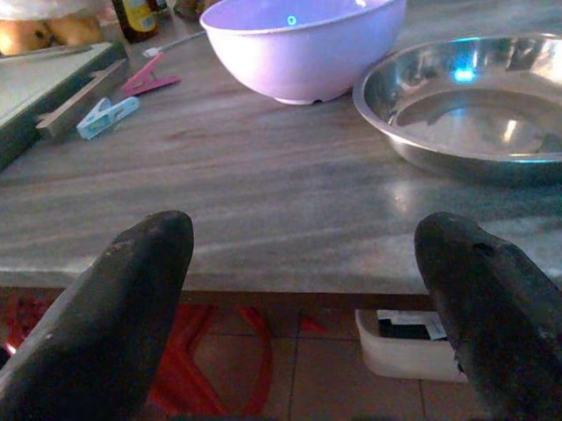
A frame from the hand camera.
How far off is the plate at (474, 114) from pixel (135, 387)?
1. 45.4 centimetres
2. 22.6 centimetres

2

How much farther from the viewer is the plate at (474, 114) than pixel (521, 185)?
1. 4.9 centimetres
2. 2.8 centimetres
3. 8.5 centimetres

1

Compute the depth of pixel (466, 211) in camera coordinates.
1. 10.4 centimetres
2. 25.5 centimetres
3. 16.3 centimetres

3

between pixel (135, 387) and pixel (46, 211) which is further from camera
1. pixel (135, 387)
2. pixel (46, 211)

2

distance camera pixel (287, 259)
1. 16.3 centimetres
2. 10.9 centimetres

1

